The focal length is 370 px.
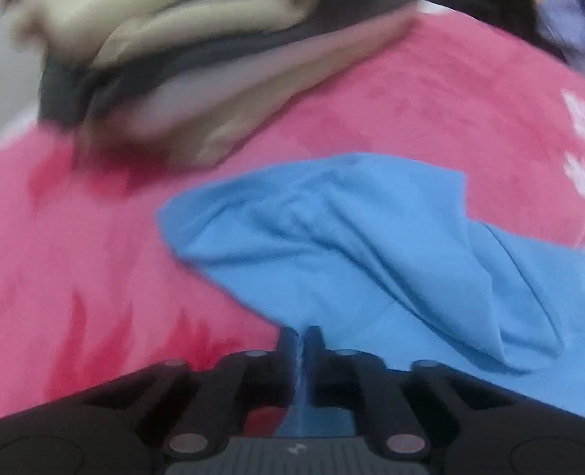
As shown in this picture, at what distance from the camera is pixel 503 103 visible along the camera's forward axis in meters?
0.213

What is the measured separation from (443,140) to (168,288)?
17.0cm

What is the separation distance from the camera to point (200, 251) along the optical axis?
164 mm

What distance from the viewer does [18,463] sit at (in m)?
0.040

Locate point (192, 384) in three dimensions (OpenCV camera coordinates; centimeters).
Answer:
(-2.5, 3.6, 8.3)

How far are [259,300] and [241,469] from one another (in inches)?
3.97

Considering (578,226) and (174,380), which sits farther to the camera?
(578,226)

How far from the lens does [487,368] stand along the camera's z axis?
4.70 inches

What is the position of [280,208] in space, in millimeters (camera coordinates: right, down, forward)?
(-5, -13, 158)

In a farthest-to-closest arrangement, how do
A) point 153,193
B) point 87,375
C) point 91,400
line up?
point 153,193, point 87,375, point 91,400

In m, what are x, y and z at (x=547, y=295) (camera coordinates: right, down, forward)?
(0.106, 0.022, 0.124)

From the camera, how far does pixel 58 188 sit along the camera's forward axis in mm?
220

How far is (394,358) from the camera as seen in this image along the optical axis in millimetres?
128

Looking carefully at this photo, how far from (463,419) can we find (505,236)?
4.24 inches

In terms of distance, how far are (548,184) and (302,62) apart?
0.157m

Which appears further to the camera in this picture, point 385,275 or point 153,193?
point 153,193

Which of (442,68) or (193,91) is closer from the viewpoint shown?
(193,91)

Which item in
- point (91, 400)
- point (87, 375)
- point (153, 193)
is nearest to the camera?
point (91, 400)

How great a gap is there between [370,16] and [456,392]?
0.231 metres

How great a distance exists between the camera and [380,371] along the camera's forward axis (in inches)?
3.36

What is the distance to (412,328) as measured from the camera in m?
0.135

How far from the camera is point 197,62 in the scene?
14.7 cm

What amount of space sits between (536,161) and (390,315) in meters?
0.139
